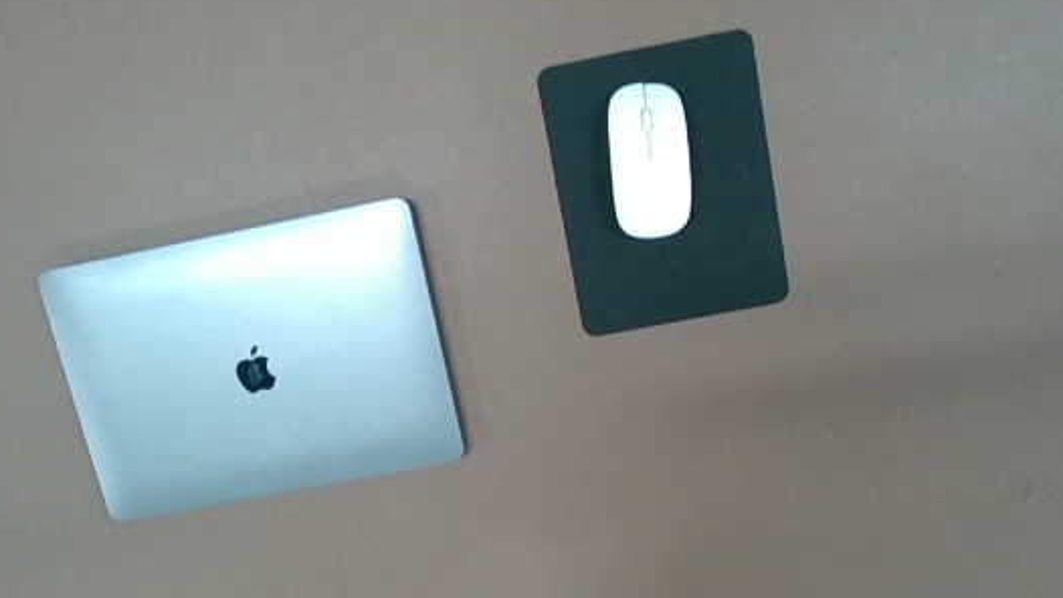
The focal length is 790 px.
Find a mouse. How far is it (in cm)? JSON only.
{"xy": [645, 110], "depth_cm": 56.9}
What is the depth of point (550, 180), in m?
0.606
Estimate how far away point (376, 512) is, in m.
0.654
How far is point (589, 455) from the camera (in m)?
0.643
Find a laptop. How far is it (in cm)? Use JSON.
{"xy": [263, 360], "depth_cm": 62.7}
